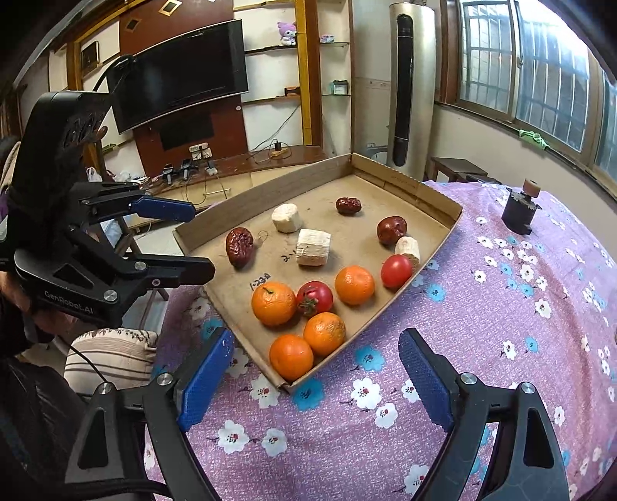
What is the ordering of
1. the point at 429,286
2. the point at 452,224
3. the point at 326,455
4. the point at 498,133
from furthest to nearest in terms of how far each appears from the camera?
the point at 498,133 → the point at 452,224 → the point at 429,286 → the point at 326,455

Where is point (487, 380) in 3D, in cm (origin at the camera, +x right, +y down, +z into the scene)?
(14.8, 9.8, 14.6)

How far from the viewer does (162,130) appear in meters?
1.527

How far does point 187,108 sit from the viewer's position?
1.464m

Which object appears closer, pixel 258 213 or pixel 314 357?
pixel 314 357

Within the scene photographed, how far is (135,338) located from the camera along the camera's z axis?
35.1 cm

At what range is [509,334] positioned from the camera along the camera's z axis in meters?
0.174

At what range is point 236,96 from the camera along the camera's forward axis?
1.516 metres

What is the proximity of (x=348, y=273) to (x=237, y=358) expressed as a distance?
117mm

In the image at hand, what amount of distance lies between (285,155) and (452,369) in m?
1.969

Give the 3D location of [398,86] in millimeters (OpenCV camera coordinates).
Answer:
(641, -1370, 1343)

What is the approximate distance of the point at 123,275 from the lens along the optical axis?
0.091 metres

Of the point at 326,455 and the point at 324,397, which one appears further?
the point at 324,397

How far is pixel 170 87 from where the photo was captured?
124.3 cm

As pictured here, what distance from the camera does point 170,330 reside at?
192 millimetres

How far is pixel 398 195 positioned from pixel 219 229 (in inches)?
10.30

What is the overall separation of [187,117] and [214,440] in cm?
221.7

